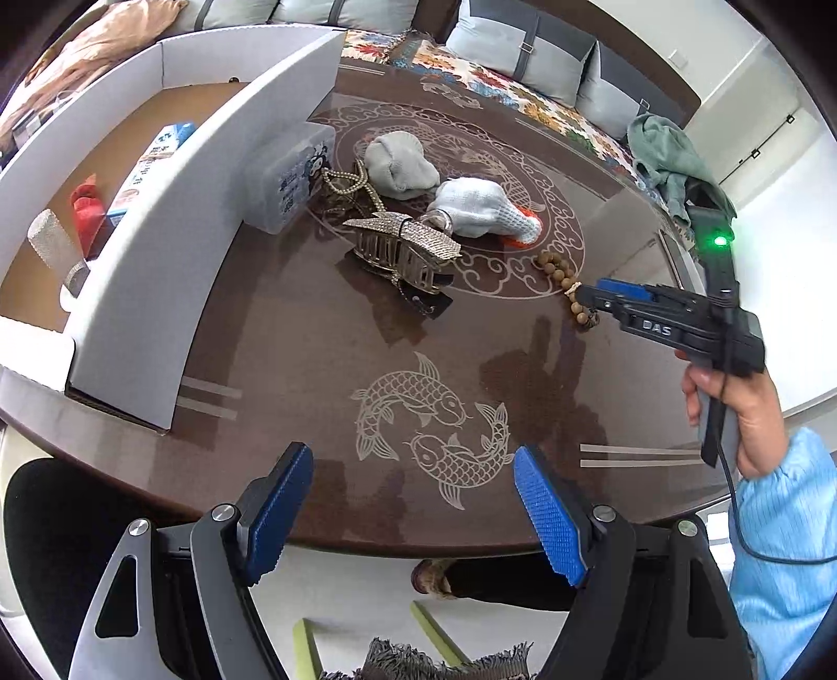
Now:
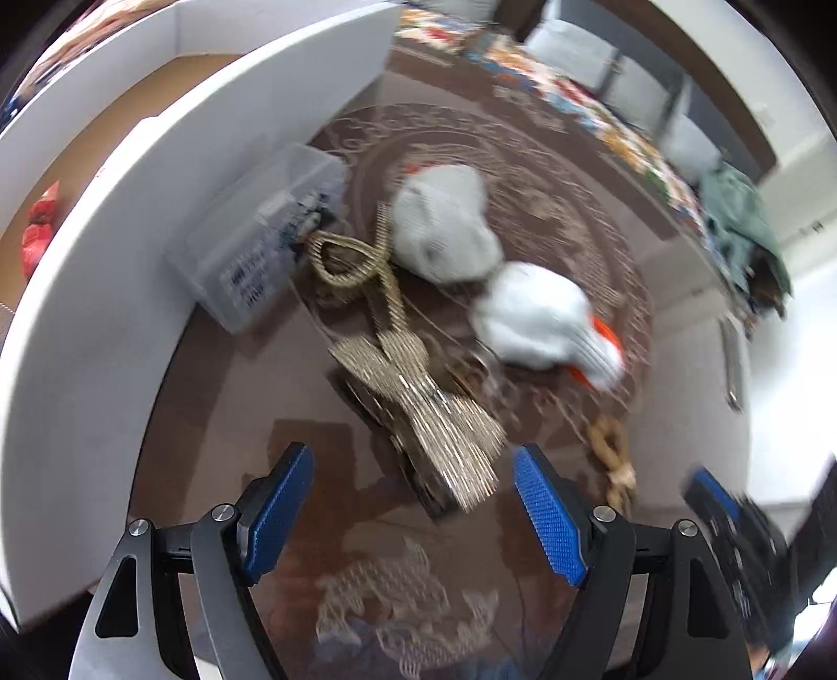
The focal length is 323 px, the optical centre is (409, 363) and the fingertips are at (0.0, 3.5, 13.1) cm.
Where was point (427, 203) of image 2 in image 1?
[387, 146]
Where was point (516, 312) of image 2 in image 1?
[455, 197]
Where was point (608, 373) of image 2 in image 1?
[533, 231]
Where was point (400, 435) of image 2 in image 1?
[396, 270]
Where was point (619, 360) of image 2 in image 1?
[541, 226]
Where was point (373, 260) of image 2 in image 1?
[360, 182]
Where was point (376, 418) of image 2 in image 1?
[379, 267]
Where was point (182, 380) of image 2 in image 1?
[233, 270]
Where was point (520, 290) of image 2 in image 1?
[455, 185]
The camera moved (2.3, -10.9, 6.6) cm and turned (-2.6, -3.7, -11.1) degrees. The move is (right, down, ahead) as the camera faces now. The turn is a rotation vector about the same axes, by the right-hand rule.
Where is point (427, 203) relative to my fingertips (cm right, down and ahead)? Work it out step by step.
In image 1: (387, 146)
Lens distortion: too large to triangulate
Depth ≈ 14.8 cm
Right of the camera ≈ 0.9 cm
Down from the camera ≈ -8.1 cm
Offset = (right, down, depth) - fingertips = (0.9, -8.1, 14.8) - (0.0, 3.5, 13.1) = (0.9, -11.6, 1.7) cm
Between the fingers? no
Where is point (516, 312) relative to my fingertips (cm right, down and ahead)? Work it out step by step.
In image 1: (455, 197)
Lens distortion: too large to triangulate
Depth ≈ 16.1 cm
Right of the camera ≈ 5.6 cm
Down from the camera ≈ -2.7 cm
Offset = (right, down, depth) - fingertips = (5.6, -2.7, 16.1) - (0.0, 3.5, 13.1) = (5.6, -6.2, 3.0) cm
Between the fingers? no
